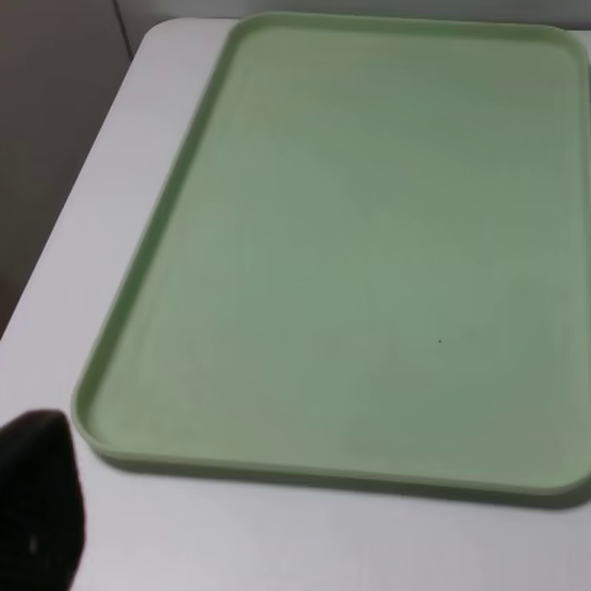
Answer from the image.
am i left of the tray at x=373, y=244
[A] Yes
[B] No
B

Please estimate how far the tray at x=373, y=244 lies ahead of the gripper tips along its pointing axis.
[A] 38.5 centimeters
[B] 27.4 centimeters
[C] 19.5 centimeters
A

